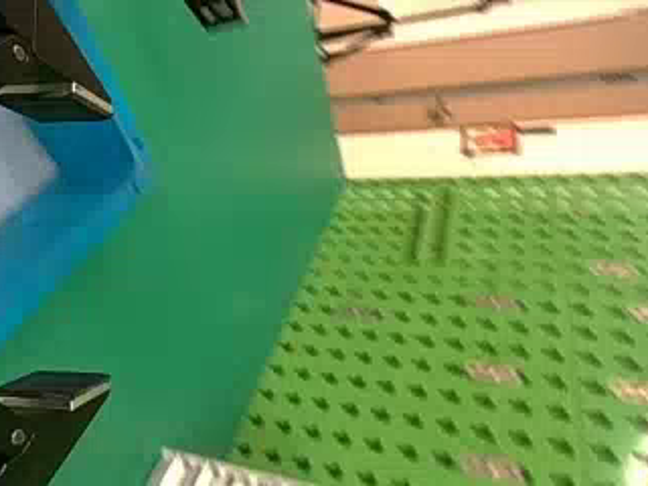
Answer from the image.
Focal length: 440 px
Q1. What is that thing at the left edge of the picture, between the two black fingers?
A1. It looks like part of a blue plastic bin or tray.

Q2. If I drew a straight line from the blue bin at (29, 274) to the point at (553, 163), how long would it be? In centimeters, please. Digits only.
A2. 135.5

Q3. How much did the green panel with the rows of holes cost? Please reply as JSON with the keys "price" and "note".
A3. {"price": null, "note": "The photo can't show what the panel cost."}

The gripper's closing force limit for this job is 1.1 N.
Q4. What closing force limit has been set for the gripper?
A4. 1.1 N

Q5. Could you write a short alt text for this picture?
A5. A tilted, blurry view from a gripper camera shows a green surface, a perforated green panel and part of a blue container.

